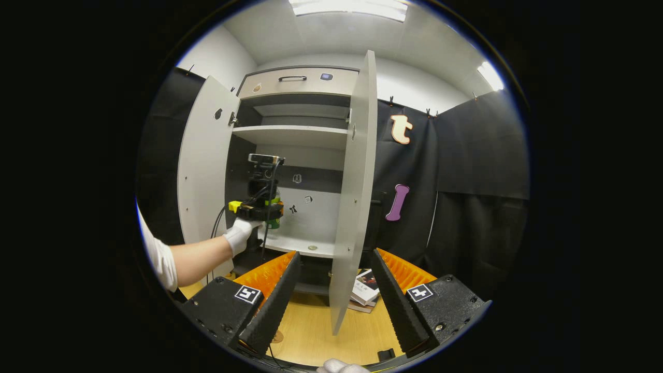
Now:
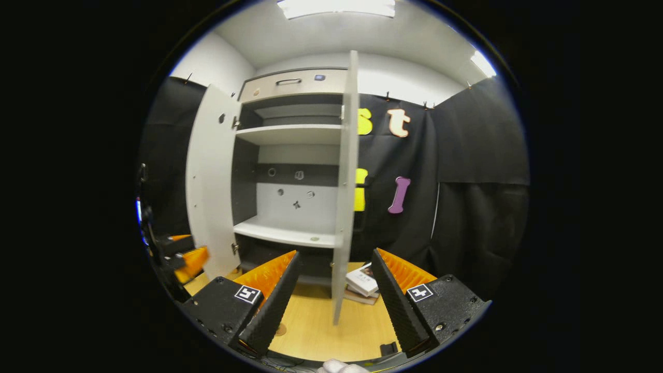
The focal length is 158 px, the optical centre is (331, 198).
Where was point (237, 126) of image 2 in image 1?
[234, 123]
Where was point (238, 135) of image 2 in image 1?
[235, 133]
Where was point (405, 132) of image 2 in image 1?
[407, 139]
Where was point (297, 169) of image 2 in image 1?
[295, 172]
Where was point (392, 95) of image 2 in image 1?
[396, 100]
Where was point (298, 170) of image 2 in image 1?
[296, 173]
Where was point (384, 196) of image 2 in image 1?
[382, 203]
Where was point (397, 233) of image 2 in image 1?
[393, 240]
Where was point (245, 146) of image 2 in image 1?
[241, 145]
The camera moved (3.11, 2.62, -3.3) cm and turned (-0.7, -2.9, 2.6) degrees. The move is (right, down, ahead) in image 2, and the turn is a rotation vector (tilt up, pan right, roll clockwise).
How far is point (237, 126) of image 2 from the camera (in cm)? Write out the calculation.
Match in image 1: (234, 123)
Lens distortion: too large to triangulate
Depth by eye ≈ 52.1 cm
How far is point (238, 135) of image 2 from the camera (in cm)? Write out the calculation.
Match in image 1: (235, 133)
Lens distortion: too large to triangulate
Depth by eye ≈ 52.9 cm
